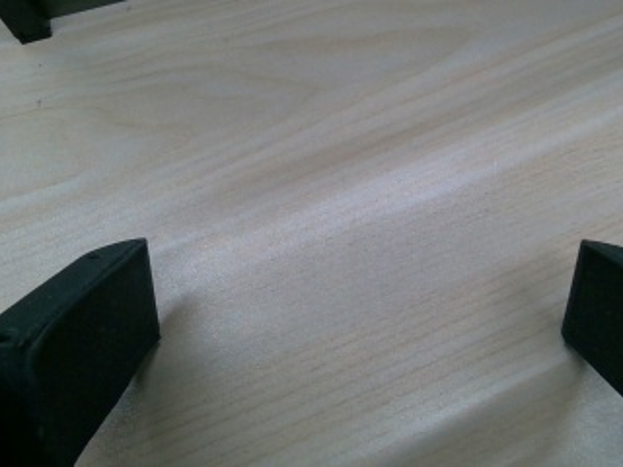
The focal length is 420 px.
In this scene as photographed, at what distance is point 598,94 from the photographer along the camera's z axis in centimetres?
17.9

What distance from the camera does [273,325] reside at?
0.444 ft

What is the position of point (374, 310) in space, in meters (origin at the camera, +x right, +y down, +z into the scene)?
(0.021, 0.025, 0.137)

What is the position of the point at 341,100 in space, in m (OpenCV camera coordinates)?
(0.013, -0.057, 0.179)

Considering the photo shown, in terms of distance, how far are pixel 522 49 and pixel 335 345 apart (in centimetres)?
16.2

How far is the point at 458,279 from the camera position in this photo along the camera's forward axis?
141 mm

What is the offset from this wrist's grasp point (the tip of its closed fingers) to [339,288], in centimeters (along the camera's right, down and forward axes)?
(-0.3, 1.1, 2.7)

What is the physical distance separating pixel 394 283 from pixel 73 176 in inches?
5.03

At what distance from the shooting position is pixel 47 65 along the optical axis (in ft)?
0.63

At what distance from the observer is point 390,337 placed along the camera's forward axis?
133 millimetres

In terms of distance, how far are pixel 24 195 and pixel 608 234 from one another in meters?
0.22

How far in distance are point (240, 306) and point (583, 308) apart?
9.6 cm

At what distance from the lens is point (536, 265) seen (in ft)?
0.47

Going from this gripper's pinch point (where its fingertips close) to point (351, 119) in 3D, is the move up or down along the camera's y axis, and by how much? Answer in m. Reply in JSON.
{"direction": "up", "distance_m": 0.055}

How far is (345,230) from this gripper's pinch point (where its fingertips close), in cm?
3.8

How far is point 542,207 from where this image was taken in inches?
6.06

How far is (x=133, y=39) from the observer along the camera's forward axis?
0.654 feet

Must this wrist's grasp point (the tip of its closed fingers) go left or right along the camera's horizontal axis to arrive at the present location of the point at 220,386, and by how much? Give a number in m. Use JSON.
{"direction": "left", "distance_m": 0.039}

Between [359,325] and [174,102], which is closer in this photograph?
[359,325]

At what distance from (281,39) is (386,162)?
83 millimetres

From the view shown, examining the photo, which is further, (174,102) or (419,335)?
(174,102)

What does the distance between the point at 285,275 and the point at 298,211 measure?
25mm

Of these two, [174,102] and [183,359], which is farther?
[174,102]

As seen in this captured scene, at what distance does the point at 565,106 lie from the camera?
0.18 meters

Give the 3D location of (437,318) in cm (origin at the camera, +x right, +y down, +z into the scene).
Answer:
(4.1, 2.7, 13.5)
